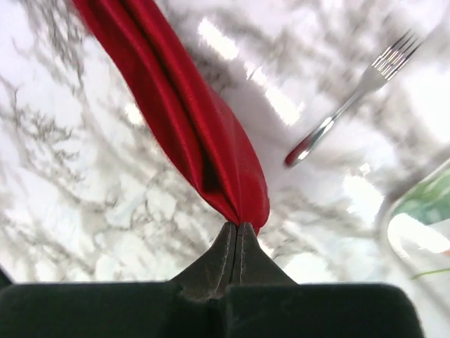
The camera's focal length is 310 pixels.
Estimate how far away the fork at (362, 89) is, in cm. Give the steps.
True span ≈ 17.4 cm
Opposite edges: (287, 165), (416, 36)
Span in pixels = √((416 - 287)² + (165 - 36)²) = 182 px
Distance = focal length · true span / span in pixels = 310 · 17.4 / 182 = 29.6 cm
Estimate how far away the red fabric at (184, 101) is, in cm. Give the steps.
True span ≈ 3.4 cm
Opposite edges: (149, 126), (208, 86)
Span in pixels = √((208 - 149)² + (126 - 86)²) = 71 px
Distance = focal length · true span / span in pixels = 310 · 3.4 / 71 = 14.8 cm
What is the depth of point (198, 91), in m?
0.142
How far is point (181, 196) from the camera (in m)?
0.360
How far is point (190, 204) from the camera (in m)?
0.359
